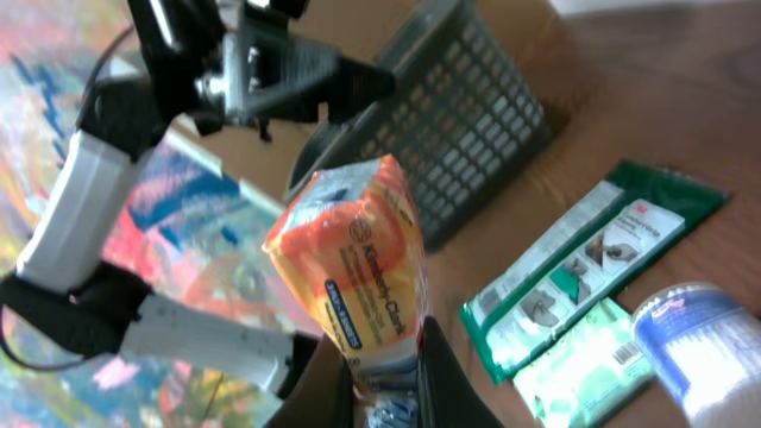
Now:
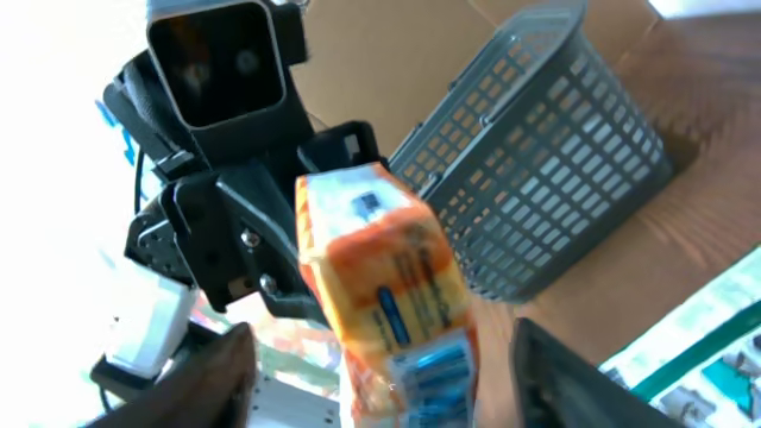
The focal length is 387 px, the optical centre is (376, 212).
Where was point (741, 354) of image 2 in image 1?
[576, 260]
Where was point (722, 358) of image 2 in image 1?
[563, 264]
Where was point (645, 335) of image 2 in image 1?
[517, 261]
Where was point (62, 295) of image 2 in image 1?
out of view
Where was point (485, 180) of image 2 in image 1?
[392, 133]
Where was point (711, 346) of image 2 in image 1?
[557, 258]
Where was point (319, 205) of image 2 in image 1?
moved
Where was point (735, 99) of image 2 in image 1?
[599, 77]
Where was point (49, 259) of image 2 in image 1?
out of view
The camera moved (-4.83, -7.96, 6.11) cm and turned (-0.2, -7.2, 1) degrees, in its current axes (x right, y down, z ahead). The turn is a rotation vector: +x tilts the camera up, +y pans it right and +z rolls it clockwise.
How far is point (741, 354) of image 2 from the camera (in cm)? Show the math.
Match in image 1: (576, 260)
Lens distortion: small
Corrected for the turn = (576, 260) rotated by (0.2, 7.2, -1) degrees = (643, 258)
Shift in x = 643 - 741 = -98 px
Pixels from centre = 643 - 376 = 267 px
Depth = (focal length · move right - pixels from centre · move ahead) / shift = (387 · (-4.83) - 267 · 6.11) / (-98) = (-1869.21 - 1631.37) / (-98) = -3500.58 / (-98) = 35.7 cm
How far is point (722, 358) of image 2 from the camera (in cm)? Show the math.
Match in image 1: (563, 264)
Lens distortion: small
Corrected for the turn = (563, 264) rotated by (0.2, 7.2, -1) degrees = (628, 262)
Shift in y = 262 - 358 = -96 px
Pixels from centre = 262 - 212 = 50 px
Depth = (focal length · move down - pixels from centre · move ahead) / shift = (387 · (-7.96) - 50 · 6.11) / (-96) = (-3080.52 - 305.5) / (-96) = -3386.02 / (-96) = 35.3 cm
